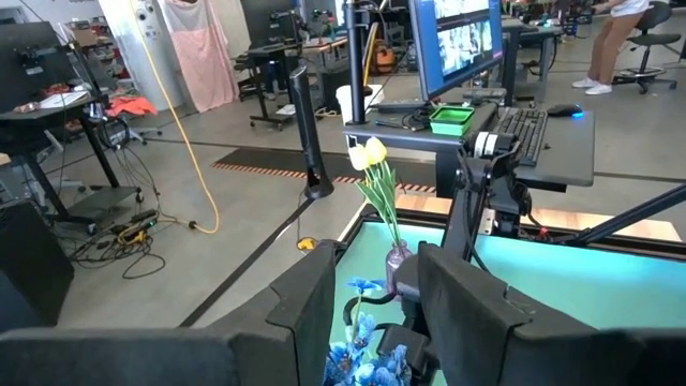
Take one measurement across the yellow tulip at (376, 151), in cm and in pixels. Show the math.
Physical size ≈ 4.6 cm
Opposite edges: (373, 137), (379, 162)
Size in pixels = √((379 − 373)² + (162 − 137)²) = 26 px
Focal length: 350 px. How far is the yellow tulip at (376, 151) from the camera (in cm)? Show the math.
Distance = focal length × physical size / size in pixels = 350 × 4.6 / 26 = 61.9 cm
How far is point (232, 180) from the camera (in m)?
3.417
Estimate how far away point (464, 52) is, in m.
1.192
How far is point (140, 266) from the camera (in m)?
2.404
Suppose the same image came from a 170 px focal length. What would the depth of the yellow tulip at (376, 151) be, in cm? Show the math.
Distance = focal length × physical size / size in pixels = 170 × 4.6 / 26 = 30.1 cm
